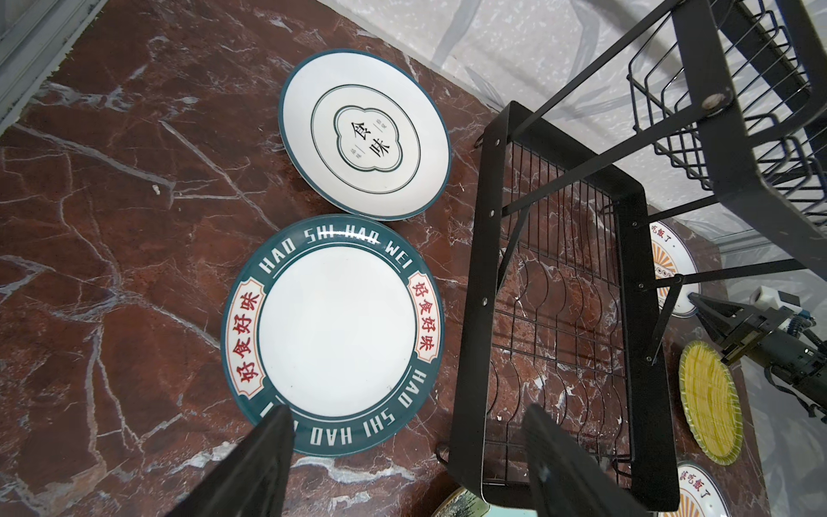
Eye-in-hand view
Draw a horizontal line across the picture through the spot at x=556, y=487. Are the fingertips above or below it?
The fingertips appear above the spot at x=556, y=487 in the picture.

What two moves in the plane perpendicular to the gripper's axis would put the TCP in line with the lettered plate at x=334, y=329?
In the gripper frame, pointing the fingers straight at the lettered plate at x=334, y=329 calls for a shift of 73 millimeters left and 93 millimeters down.

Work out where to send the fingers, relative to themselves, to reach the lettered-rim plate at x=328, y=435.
Looks like 69 millimeters left, 145 millimeters down and 91 millimeters forward.

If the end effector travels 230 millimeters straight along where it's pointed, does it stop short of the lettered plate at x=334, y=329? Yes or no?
no

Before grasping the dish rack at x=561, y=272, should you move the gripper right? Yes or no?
yes

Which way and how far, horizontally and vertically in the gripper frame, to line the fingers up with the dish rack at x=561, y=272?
The alignment correction needed for the dish rack at x=561, y=272 in the tool frame is 226 millimeters right and 128 millimeters down.

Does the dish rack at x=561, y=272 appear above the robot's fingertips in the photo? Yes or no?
Yes.

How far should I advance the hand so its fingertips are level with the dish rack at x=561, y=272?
I'd say 318 millimeters.

